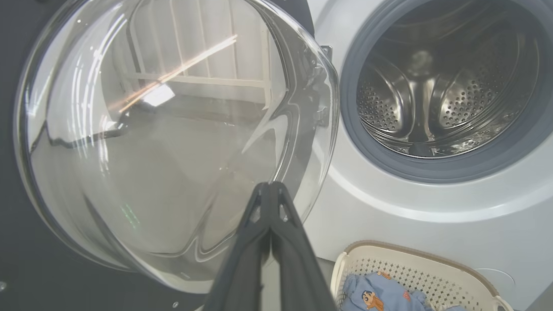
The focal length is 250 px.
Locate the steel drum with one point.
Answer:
[449,90]

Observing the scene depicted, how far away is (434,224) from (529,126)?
222 millimetres

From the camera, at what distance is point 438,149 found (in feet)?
1.501

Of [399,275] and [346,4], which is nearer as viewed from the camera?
[346,4]

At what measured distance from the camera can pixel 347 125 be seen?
44.8 cm

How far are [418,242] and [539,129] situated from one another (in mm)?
282

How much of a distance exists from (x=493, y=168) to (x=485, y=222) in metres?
0.103

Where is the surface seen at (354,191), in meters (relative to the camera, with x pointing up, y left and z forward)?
(-0.073, -0.158, 0.507)

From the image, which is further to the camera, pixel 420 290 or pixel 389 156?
pixel 420 290

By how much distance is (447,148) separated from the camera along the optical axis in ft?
1.469

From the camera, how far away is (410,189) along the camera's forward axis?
47.5 cm

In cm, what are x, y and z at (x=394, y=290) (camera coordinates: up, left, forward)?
(-27.8, -24.2, 52.1)

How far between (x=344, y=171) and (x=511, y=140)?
267mm

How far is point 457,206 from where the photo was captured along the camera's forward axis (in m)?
0.455

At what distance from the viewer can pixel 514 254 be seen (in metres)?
0.445

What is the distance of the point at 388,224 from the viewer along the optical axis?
1.676 feet

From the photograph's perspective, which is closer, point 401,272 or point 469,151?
point 469,151

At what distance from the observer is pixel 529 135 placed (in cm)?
35.9
